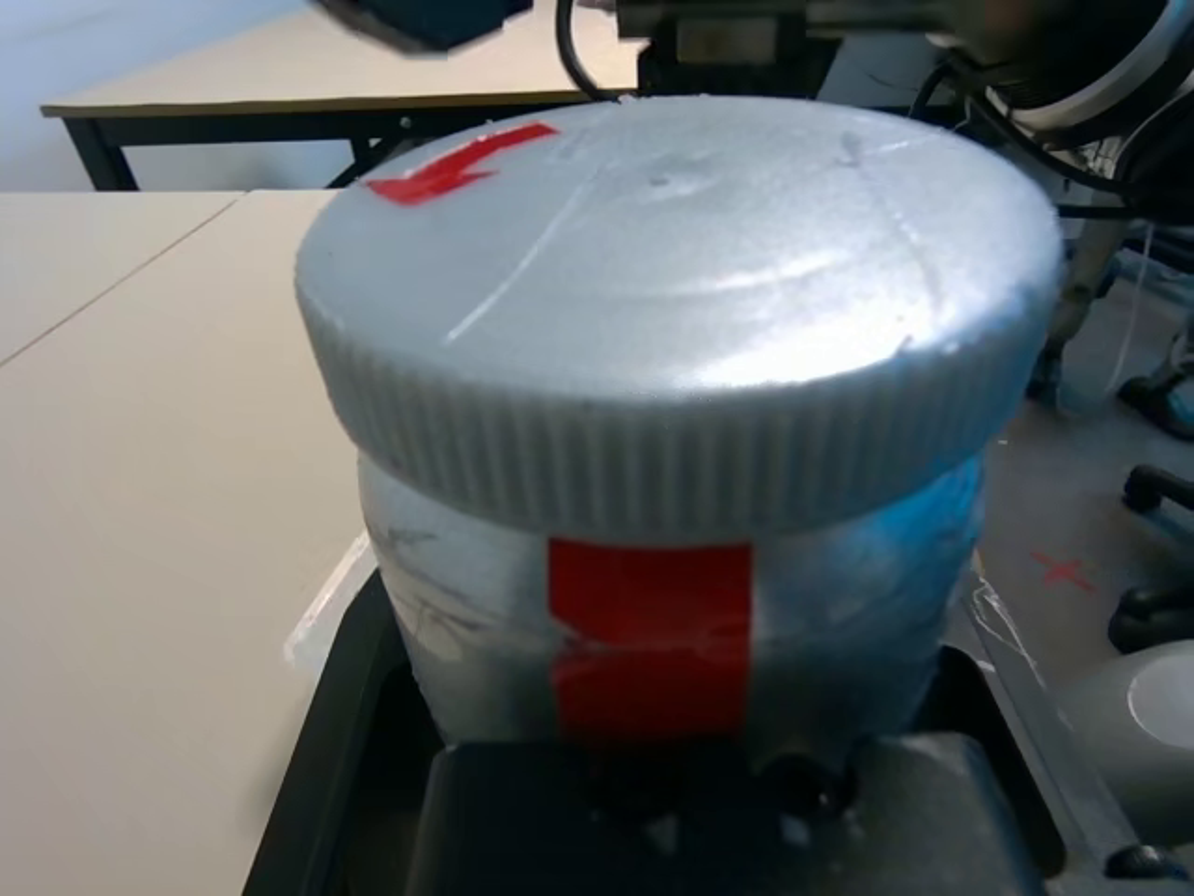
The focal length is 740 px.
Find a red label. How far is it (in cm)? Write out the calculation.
Location: (661, 616)
Opposite edges: (583, 641), (749, 641)
Span in the image = 749 - 583 = 166 px
True span ≈ 1.4 cm
Distance = focal length · true span / span in the image = 740 · 1.4 / 166 = 6.2 cm
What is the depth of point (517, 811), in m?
0.06
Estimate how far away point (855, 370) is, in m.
0.05
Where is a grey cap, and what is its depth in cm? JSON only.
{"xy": [698, 318], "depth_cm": 5.3}
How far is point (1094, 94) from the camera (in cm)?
26.6
